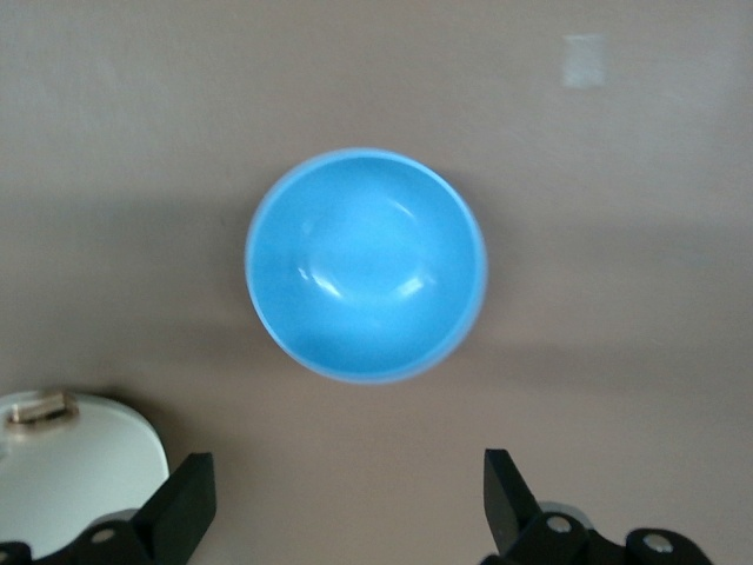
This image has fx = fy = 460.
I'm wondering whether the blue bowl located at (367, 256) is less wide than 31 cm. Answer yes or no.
Yes.
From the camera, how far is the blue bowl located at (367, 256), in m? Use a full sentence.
The blue bowl located at (367, 256) sits 0.302 m from the camera.
